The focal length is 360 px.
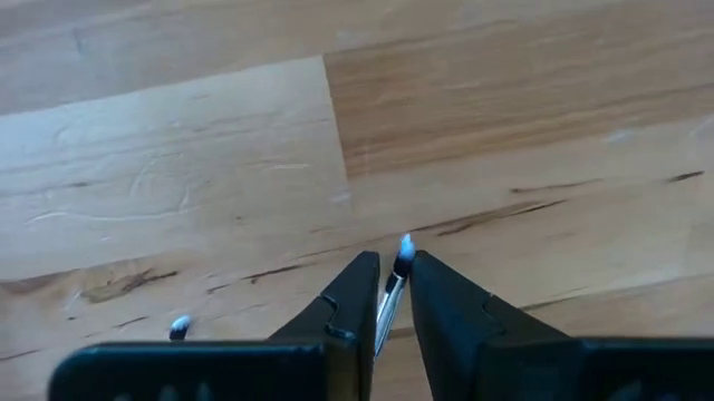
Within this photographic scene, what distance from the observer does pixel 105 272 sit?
0.089 m

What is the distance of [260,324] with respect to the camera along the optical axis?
99 millimetres

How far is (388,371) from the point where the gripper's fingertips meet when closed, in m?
0.033

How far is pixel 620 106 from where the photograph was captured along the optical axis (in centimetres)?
8.8

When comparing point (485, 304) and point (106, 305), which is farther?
point (106, 305)

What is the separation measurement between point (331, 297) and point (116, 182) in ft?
0.184

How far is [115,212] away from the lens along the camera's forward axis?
3.30 inches

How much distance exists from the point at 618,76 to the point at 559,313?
2.68 inches

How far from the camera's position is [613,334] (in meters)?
0.115

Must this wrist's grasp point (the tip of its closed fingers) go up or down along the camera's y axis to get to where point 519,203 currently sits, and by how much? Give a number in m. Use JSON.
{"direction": "up", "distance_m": 0.018}

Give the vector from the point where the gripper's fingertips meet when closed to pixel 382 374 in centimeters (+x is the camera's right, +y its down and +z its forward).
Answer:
(-0.5, 3.4, 0.1)

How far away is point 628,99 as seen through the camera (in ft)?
0.288

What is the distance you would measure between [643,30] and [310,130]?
0.079 meters

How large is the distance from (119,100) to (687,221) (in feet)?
0.486

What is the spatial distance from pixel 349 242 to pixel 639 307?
94mm

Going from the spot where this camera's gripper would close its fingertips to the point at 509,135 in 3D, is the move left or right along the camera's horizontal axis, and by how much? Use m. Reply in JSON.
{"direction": "right", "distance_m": 0.025}

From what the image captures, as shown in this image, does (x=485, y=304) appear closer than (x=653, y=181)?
Yes

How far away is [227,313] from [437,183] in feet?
0.212

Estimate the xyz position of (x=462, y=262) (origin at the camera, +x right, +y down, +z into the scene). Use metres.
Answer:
(0.027, 0.016, 0.098)

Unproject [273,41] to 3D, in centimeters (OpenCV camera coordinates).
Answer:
(-1.9, -3.4, 7.7)

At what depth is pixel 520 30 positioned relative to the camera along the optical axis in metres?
0.080

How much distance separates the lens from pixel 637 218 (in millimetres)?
100

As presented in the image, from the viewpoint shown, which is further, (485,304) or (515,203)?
(515,203)

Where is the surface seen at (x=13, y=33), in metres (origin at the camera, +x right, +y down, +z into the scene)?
(-0.071, -0.034, 0.073)

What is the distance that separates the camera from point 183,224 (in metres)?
0.086
